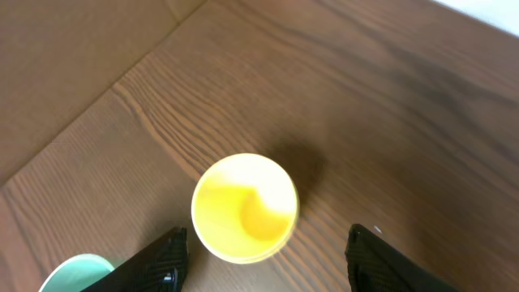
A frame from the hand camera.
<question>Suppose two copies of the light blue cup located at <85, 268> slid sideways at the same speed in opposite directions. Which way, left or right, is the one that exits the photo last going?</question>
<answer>right</answer>
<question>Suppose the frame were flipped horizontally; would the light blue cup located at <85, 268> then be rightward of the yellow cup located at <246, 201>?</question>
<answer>yes</answer>
